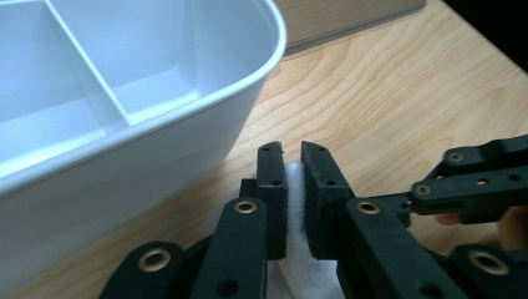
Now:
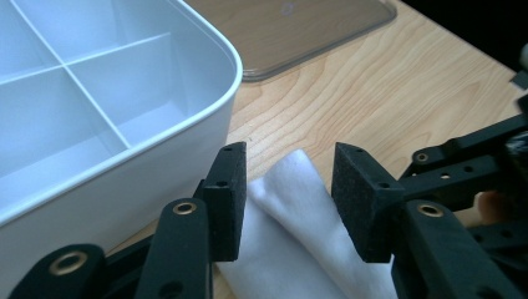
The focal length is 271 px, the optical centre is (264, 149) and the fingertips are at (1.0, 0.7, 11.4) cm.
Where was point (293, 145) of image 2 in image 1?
[311, 134]
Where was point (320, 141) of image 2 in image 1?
[340, 134]
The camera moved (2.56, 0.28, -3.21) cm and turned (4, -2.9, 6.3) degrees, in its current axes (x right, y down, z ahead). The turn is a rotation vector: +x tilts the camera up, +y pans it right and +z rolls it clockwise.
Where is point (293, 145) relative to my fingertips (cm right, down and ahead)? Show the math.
Same point in image 1: (311, 134)
Lens distortion: small
Corrected for the turn = (311, 134) rotated by (-4, 2.9, -6.3) degrees = (324, 147)
Shift in x = 324 - 293 = 31 px
Pixels from centre = 324 - 264 = 60 px
Depth = (focal length × move right - pixels from centre × move ahead) / shift = (271 × 2.56 - 60 × (-3.21)) / 31 = (693.76 - (-192.6)) / 31 = 886.36 / 31 = 28.6 cm
Right of the camera = (x - centre x) × depth / focal length = (293 - 264) × 28.6 / 271 = 3.1 cm
Down from the camera = (y - centre y) × depth / focal length = (145 - 149) × 28.6 / 271 = -0.4 cm
Offset = (right, down, depth) - fingertips = (3.1, -0.4, 28.6) - (1.0, 0.7, 11.4) = (2.1, -1.1, 17.2) cm
Would the fingertips close on that exact spot? no
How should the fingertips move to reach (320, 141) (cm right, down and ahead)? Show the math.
Same point in image 1: (340, 134)
Lens distortion: small
Corrected for the turn = (340, 134) rotated by (-4, 2.9, -6.3) degrees = (354, 144)
Shift in x = 354 - 320 = 34 px
Pixels from centre = 354 - 264 = 90 px
Depth = (focal length × move right - pixels from centre × move ahead) / shift = (271 × 2.56 - 90 × (-3.21)) / 34 = (693.76 - (-288.9)) / 34 = 982.66 / 34 = 28.9 cm
Right of the camera = (x - centre x) × depth / focal length = (320 - 264) × 28.9 / 271 = 6.0 cm
Down from the camera = (y - centre y) × depth / focal length = (141 - 149) × 28.9 / 271 = -0.9 cm
Offset = (right, down, depth) - fingertips = (6.0, -0.9, 28.9) - (1.0, 0.7, 11.4) = (5.0, -1.6, 17.5) cm
Would the fingertips close on that exact spot? no
